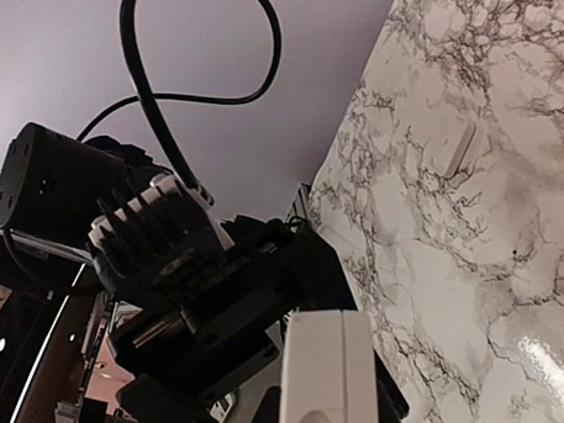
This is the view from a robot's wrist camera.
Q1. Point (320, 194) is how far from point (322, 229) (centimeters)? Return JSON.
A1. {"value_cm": 8.1}

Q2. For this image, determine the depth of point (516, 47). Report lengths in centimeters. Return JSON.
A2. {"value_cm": 29.3}

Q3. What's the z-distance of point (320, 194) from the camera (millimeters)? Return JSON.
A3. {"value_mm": 700}

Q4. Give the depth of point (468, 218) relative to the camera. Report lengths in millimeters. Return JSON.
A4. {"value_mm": 311}

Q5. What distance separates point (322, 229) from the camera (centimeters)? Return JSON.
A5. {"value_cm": 64.3}

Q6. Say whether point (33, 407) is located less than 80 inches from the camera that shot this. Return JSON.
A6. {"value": false}

